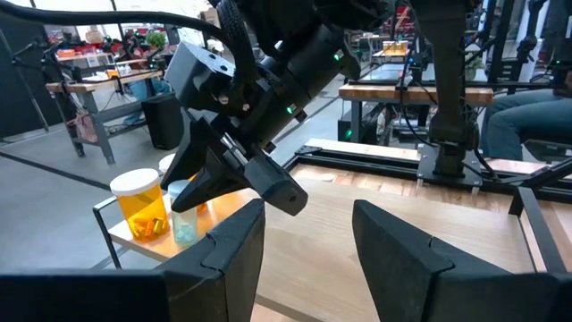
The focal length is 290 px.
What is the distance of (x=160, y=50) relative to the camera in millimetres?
3362

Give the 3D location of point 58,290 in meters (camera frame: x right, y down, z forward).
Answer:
(-0.027, 0.015, 0.034)

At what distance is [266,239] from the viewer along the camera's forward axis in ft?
0.958

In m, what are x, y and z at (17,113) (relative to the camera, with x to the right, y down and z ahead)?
(-3.364, -0.624, 3.563)

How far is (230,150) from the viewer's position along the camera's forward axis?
9.80 inches

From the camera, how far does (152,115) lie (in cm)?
307.3

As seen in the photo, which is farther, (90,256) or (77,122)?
(77,122)

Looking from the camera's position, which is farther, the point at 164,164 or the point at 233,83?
the point at 164,164

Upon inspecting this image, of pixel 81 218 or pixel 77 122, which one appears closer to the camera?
pixel 81 218

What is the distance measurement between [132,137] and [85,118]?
77.3 cm

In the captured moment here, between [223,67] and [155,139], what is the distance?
10.943 ft

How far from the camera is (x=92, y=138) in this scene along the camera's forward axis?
2.986m

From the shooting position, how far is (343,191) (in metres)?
0.362

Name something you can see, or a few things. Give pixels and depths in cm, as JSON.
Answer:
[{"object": "orange bottle", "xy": [144, 203], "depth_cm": 28.5}]

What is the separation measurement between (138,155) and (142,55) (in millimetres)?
1210

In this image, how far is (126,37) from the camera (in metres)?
3.379

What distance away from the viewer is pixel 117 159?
3.032 m

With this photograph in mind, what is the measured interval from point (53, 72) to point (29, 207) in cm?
144.0
